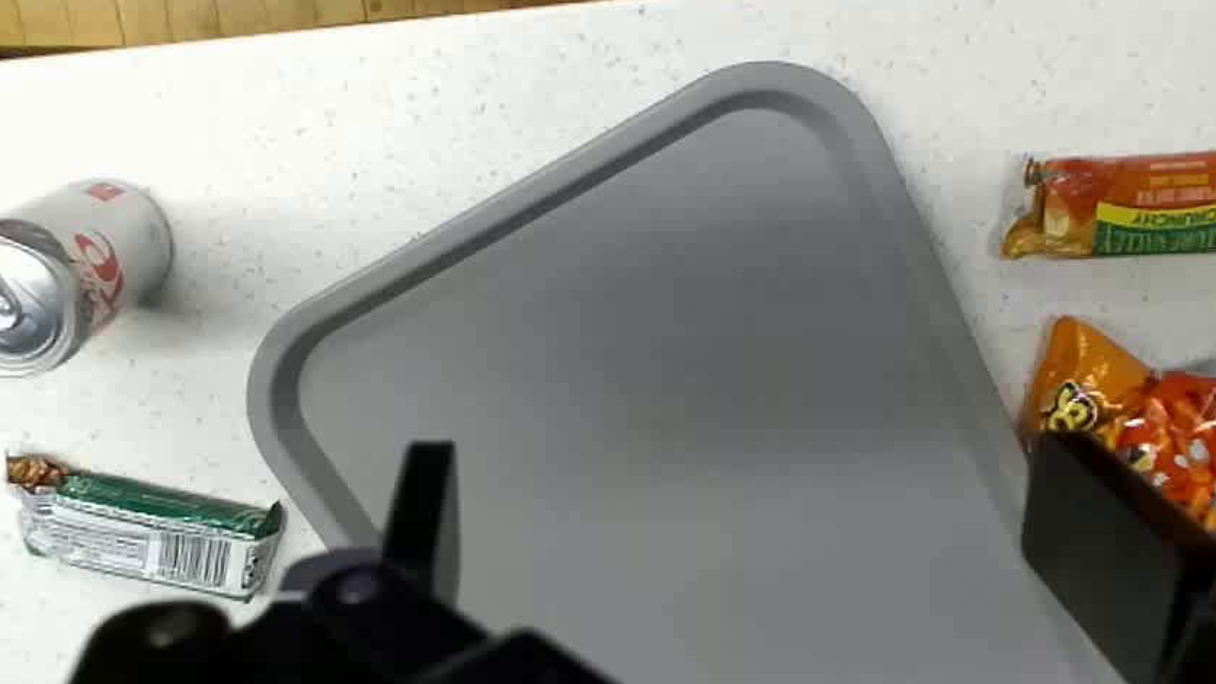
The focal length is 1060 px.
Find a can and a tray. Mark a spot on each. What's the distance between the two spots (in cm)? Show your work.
Can: at (32, 278), depth: about 37.0 cm
Tray: at (672, 336), depth: about 48.4 cm
Gap across the image: about 23.7 cm
Depth gap = 48.4 - 37.0 = 11.4 cm
Total distance = sqrt(gap across the image^2 + depth gap^2) = sqrt(23.7^2 + 11.4^2) = 26.3 cm
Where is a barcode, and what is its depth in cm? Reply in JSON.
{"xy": [194, 555], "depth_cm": 49.8}
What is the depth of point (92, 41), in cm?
130.3
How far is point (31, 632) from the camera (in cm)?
53.7
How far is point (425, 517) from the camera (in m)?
0.134
